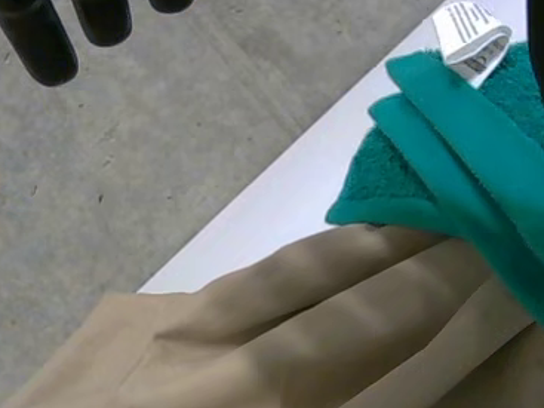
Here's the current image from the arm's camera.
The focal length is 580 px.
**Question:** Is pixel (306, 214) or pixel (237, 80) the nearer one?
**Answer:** pixel (306, 214)

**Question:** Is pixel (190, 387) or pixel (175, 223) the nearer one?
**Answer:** pixel (190, 387)

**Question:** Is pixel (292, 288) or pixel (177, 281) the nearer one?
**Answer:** pixel (292, 288)

